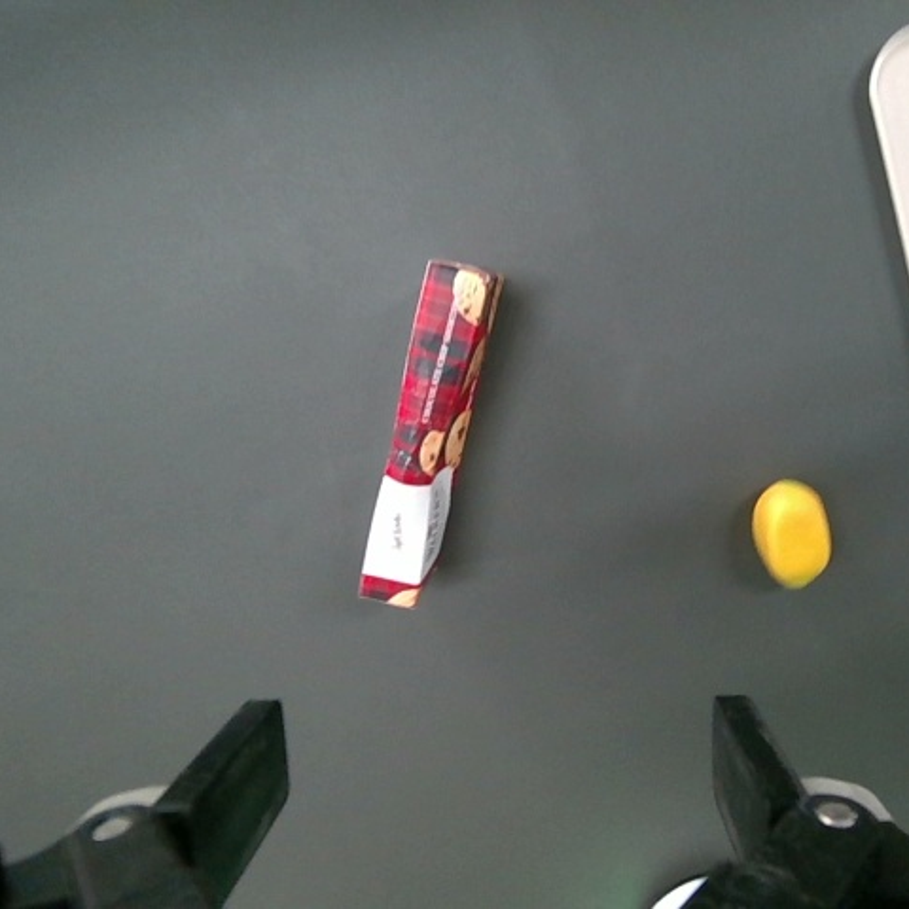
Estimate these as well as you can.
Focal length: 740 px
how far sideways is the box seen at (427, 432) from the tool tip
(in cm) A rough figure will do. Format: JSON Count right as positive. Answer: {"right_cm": -6}
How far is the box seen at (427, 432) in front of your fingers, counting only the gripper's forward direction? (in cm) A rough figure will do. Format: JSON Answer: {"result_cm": 32}
